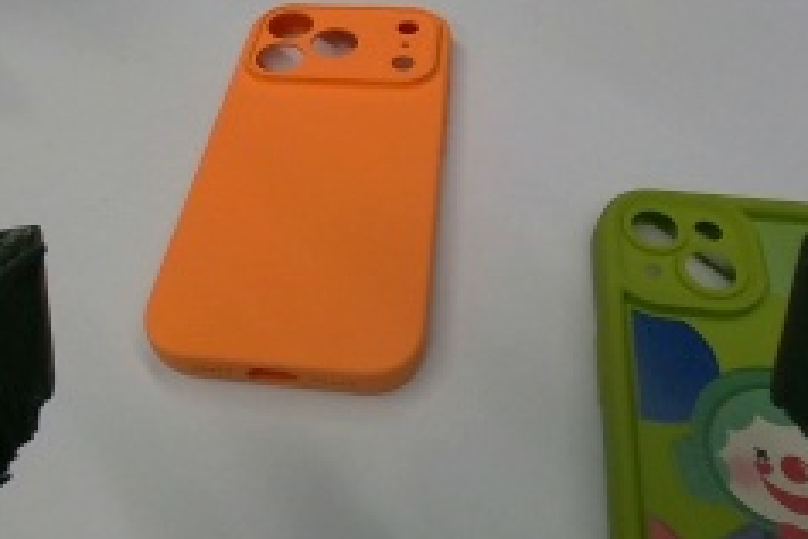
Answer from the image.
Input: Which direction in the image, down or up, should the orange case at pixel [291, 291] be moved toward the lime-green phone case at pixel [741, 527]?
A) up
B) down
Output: B
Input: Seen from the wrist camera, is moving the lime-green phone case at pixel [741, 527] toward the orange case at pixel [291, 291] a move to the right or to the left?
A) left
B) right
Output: A
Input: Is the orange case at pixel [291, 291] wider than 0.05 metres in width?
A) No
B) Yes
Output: B
